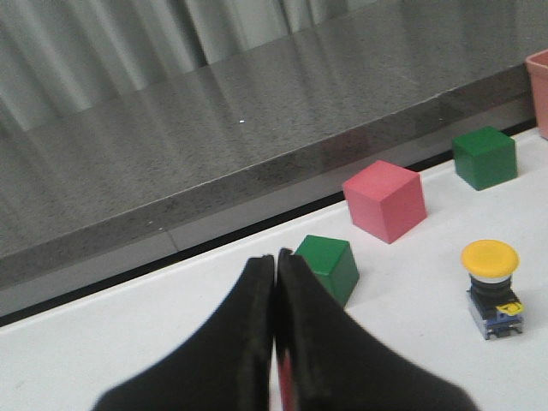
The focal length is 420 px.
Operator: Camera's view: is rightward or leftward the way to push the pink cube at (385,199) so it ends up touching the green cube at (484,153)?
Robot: rightward
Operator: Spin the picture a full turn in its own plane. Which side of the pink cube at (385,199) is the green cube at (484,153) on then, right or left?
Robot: right
